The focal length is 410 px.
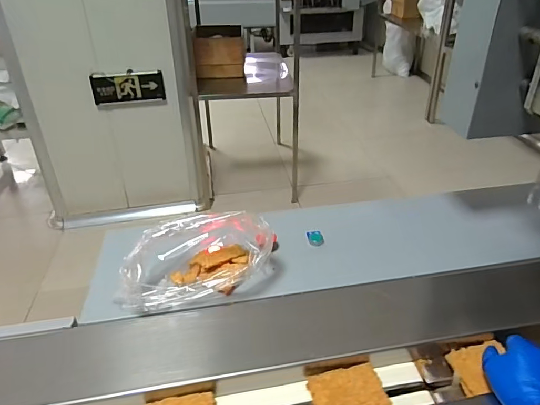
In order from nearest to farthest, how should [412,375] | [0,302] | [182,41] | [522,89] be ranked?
[412,375] < [522,89] < [182,41] < [0,302]

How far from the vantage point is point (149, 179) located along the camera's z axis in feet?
7.135

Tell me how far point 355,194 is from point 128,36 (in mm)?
1450

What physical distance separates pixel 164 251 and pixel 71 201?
1.582m

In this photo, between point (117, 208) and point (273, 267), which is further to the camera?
point (117, 208)

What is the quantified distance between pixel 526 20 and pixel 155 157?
178.3cm

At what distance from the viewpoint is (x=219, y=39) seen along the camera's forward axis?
2063mm

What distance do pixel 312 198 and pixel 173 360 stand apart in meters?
1.249

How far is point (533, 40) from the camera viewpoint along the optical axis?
60.9 centimetres

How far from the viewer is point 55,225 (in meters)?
2.187

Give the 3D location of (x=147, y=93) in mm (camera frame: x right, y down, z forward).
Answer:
(-560, -506, 1893)

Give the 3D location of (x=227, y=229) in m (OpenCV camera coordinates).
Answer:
(-0.081, 0.049, 0.808)

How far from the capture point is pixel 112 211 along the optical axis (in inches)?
88.42

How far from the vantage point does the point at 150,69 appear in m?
1.876

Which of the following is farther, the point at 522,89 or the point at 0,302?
the point at 0,302

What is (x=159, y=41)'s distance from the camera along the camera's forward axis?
180.8 centimetres

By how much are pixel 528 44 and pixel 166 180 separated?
183.1 cm

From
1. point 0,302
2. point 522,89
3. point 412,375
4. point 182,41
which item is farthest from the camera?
point 0,302

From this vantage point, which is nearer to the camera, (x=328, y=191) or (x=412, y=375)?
(x=412, y=375)

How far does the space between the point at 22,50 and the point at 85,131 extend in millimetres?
414

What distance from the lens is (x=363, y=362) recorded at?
1.940ft

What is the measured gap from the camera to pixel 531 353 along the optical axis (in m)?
0.524

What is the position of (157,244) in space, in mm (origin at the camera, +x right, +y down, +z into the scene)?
(-203, 73, 769)
